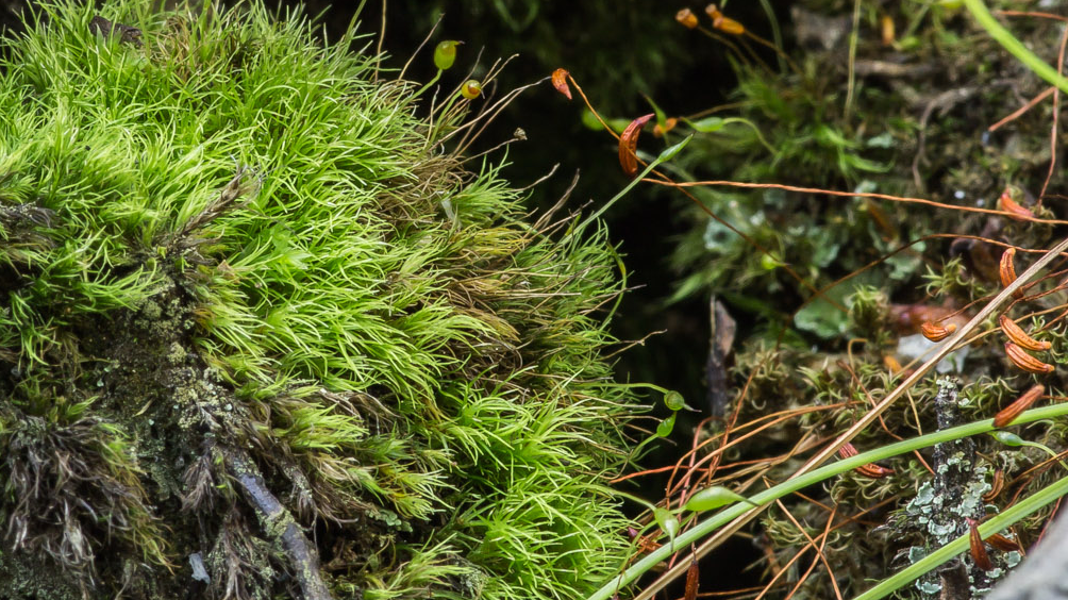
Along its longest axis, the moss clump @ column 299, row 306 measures 4.1cm.
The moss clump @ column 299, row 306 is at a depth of 8.4cm.
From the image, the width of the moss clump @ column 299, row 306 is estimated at 2.9cm.
